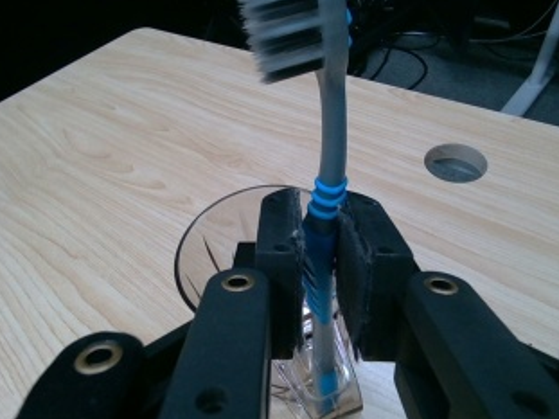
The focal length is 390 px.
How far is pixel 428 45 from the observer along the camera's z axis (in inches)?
71.05

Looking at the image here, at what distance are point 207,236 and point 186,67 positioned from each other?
397mm

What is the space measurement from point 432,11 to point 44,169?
1.811m

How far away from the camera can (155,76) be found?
0.514 metres

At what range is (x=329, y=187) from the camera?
9.3 centimetres

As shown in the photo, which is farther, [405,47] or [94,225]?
[405,47]

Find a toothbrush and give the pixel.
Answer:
(322,175)

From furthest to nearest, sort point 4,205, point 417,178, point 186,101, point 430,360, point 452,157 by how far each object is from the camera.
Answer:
point 186,101, point 4,205, point 452,157, point 417,178, point 430,360

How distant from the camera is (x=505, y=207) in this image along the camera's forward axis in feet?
0.943

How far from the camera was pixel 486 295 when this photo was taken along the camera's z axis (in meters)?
0.244

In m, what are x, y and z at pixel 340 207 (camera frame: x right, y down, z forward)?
(0.015, 0.000, 0.098)

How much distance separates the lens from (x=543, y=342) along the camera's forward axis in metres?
0.220

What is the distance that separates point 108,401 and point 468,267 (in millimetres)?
257

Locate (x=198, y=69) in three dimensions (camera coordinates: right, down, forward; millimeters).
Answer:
(-105, -183, 510)

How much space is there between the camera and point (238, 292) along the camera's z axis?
71 mm

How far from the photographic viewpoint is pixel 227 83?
1.556ft

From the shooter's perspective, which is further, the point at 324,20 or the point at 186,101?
the point at 186,101

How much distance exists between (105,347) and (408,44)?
2.055 meters
